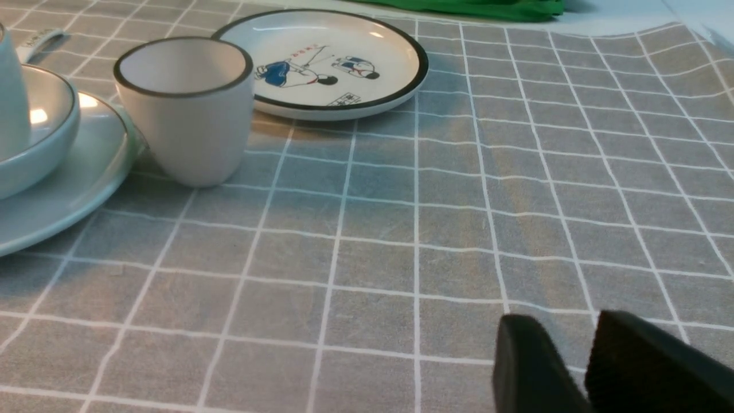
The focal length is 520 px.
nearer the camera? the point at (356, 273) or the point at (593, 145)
The point at (356, 273)
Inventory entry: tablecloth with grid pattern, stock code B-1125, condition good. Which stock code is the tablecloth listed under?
The tablecloth is listed under stock code B-1125.
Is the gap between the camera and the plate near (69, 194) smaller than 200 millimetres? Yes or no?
No
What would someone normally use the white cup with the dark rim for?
Holding drinks
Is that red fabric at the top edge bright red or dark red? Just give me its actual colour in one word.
Green
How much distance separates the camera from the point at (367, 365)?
254 millimetres
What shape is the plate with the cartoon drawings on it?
The plate with the cartoon drawings is round.
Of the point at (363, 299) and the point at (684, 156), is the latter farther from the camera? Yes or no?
Yes
